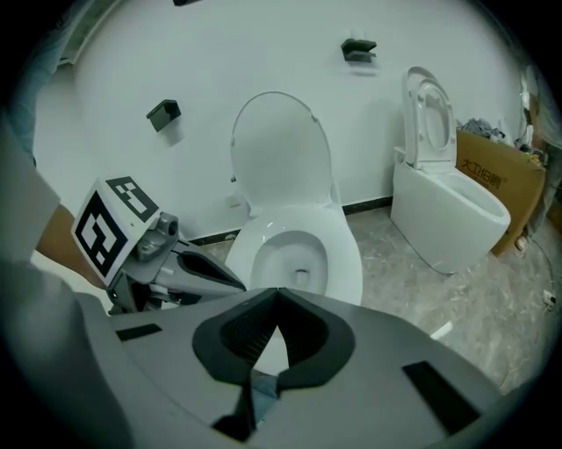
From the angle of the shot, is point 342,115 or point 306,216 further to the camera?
point 342,115

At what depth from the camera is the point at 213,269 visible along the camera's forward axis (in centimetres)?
16.3

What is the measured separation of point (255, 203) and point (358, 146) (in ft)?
2.325

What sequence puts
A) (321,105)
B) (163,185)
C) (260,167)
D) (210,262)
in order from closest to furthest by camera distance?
(210,262)
(260,167)
(321,105)
(163,185)

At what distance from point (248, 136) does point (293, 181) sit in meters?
0.229

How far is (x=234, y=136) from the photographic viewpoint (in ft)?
1.382

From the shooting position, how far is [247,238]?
458mm

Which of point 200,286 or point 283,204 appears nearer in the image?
point 200,286

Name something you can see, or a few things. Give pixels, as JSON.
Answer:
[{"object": "white wall", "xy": [263, 53]}, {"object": "floor", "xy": [457, 289]}, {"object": "cardboard box", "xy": [500, 184]}]

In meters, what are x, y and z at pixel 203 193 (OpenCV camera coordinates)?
(-0.560, -0.201, 0.857)

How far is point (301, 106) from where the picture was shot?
0.344 m

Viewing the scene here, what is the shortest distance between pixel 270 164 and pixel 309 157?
0.141 m

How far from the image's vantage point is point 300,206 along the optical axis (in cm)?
46.7

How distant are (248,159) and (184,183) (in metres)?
0.672

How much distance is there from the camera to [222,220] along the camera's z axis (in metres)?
1.002

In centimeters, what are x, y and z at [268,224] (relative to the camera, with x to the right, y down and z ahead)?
(-4.7, 1.2, 46.7)

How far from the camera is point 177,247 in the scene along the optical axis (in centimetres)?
13.9

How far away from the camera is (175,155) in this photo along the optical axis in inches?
26.87
